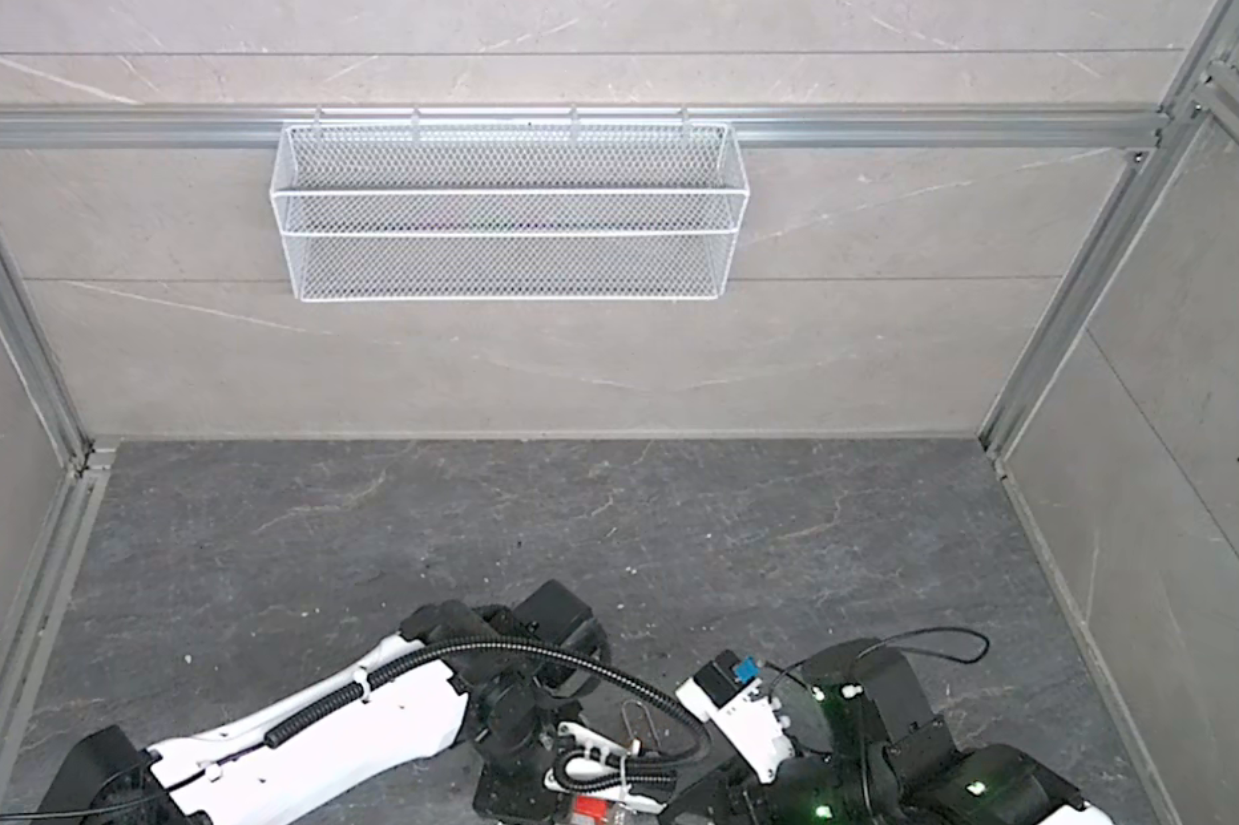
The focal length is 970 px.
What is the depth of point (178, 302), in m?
1.105
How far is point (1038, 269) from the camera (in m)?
1.084
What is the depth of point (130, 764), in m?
0.469
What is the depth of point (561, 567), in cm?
110.4
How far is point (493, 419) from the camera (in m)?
1.248
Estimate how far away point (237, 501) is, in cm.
117.8
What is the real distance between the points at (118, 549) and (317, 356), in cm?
32.6
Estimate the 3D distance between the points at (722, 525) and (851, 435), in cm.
25.0
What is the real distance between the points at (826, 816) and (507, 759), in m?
0.222
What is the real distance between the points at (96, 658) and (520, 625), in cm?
58.2
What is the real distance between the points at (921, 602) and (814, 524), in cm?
14.9
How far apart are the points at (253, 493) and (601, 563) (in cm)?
43.4
